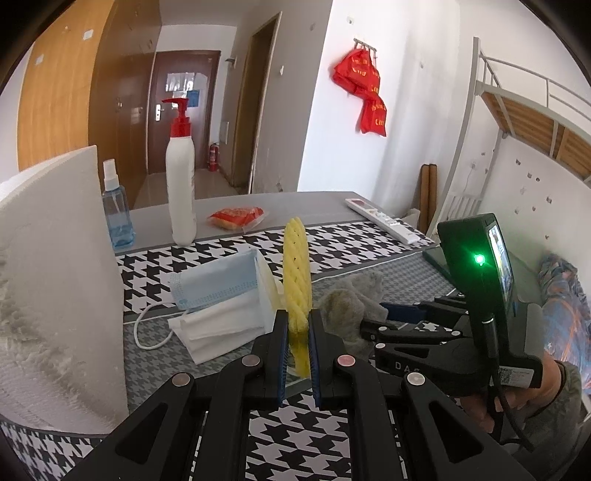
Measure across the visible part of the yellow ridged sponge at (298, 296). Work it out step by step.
Physical size ≈ 1.5 cm
Edge pixels: (284, 298), (311, 296)
Size in pixels = √((311 - 284)² + (298 - 296)²) = 27 px
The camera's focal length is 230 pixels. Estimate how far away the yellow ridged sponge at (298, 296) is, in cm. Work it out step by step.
Distance from the camera = focal length × physical size / size in pixels = 230 × 1.5 / 27 = 12.8 cm
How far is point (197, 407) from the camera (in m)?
0.060
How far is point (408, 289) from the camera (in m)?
0.288
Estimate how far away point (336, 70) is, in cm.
94.6
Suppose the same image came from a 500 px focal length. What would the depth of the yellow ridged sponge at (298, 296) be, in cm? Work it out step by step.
Distance from the camera = focal length × physical size / size in pixels = 500 × 1.5 / 27 = 27.8 cm
